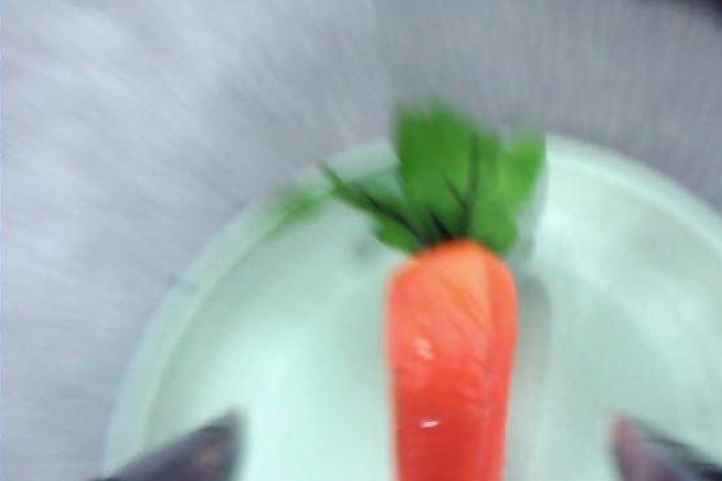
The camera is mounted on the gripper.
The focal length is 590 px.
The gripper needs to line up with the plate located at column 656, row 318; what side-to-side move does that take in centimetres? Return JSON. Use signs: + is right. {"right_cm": 6.8}
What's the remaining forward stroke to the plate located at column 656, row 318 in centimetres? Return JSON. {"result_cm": 4.8}
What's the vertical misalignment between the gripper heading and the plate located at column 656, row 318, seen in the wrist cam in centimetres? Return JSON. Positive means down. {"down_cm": -0.6}
